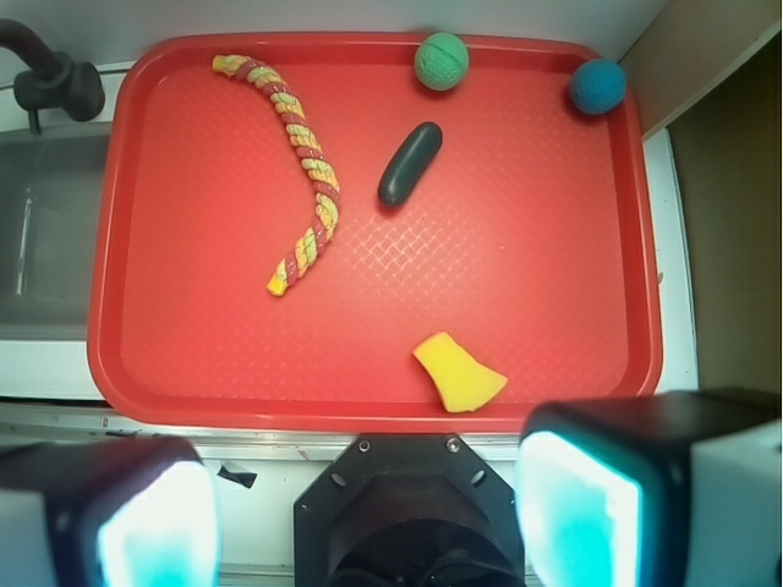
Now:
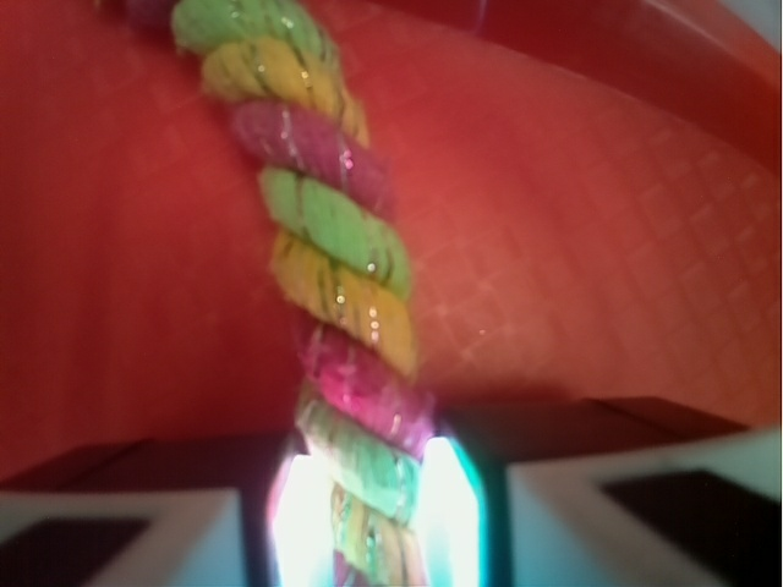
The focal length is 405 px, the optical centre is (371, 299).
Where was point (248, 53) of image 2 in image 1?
[262, 75]
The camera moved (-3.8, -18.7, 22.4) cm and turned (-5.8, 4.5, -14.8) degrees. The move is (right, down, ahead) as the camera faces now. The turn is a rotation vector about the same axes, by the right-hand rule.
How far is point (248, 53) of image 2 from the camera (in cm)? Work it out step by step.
Match in image 1: (262, 75)
Lens distortion: too large to triangulate
Depth by eye ≈ 5.7 cm
